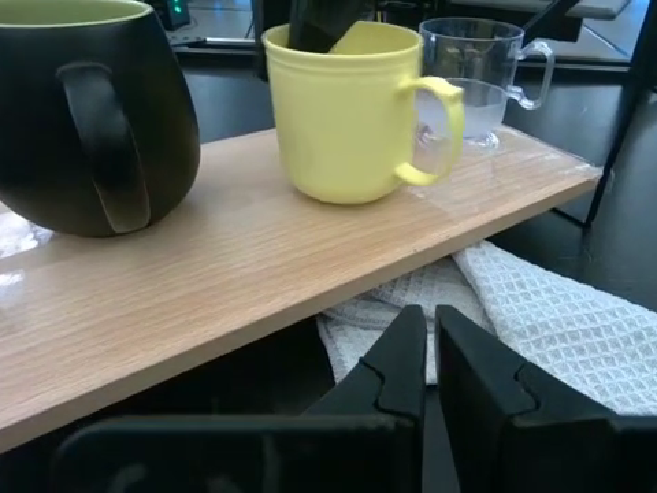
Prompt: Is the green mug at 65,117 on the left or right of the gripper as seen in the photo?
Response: I'm going with left.

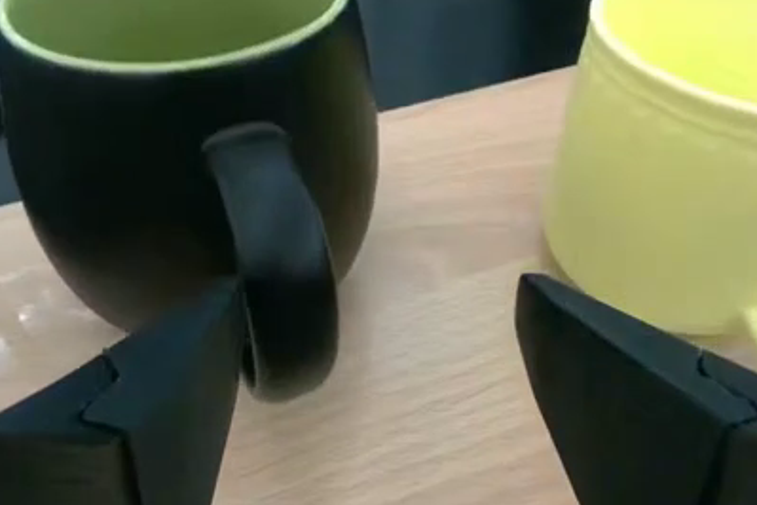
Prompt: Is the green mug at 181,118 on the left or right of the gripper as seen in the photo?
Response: I'm going with left.

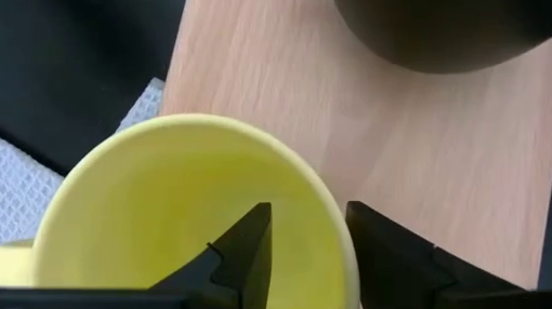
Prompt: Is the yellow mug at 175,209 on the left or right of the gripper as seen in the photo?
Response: I'm going with left.

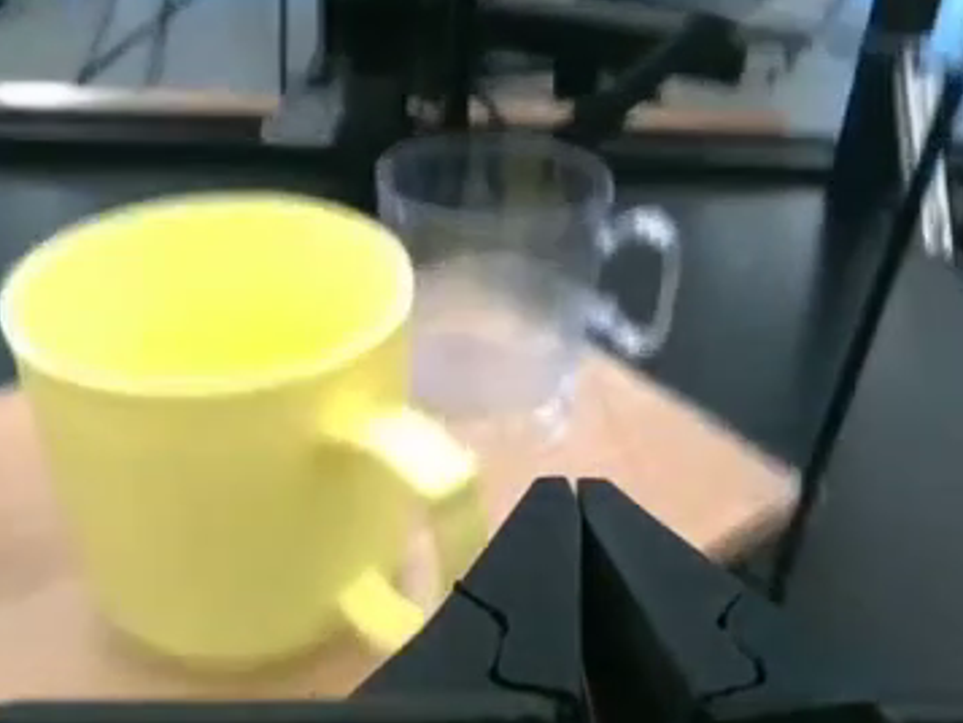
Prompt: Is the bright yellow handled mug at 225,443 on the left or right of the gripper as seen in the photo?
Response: I'm going with left.

